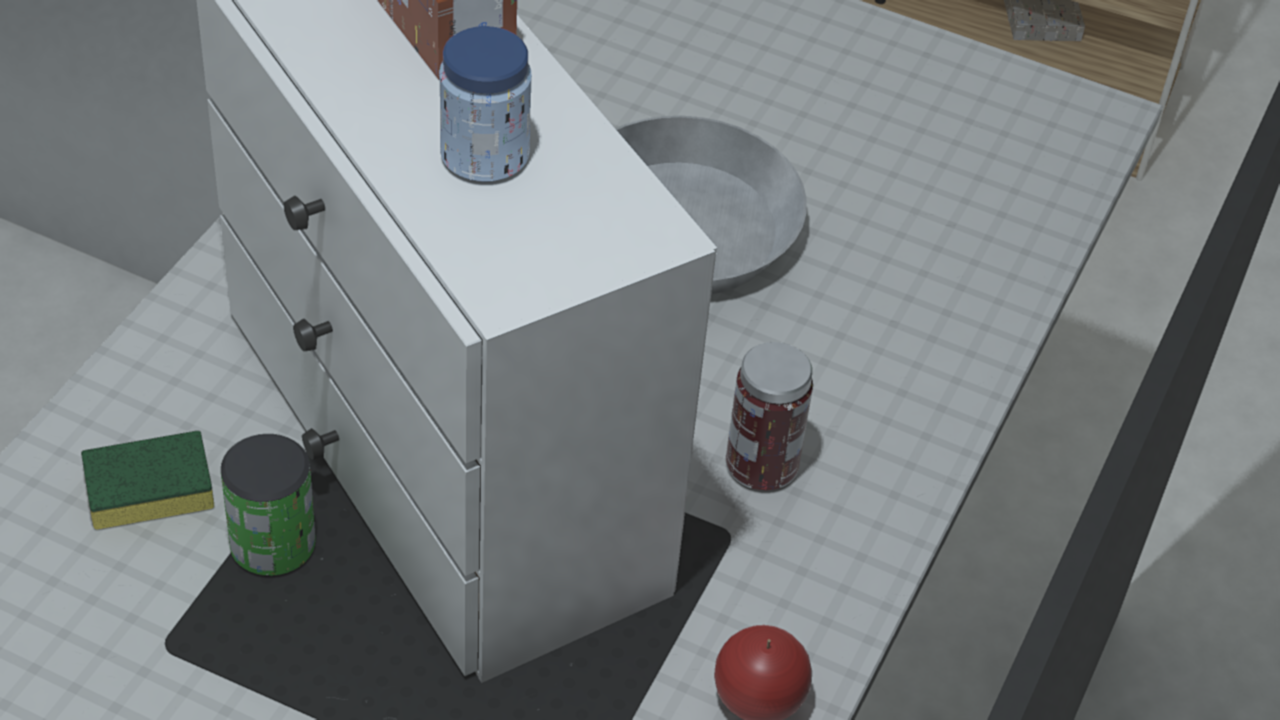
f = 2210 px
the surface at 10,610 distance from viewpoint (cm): 187
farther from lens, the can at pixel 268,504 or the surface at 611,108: surface at 611,108
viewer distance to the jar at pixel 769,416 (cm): 192
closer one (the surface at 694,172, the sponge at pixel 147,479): sponge at pixel 147,479
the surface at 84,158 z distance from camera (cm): 318
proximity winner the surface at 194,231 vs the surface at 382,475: surface at 382,475
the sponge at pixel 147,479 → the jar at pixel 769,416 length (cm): 55
